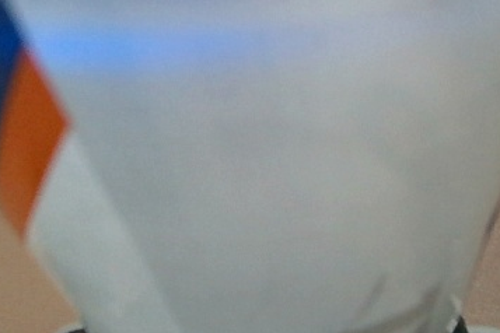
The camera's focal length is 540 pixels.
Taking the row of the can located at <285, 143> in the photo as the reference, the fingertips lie below it.
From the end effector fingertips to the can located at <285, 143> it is 5.3cm.
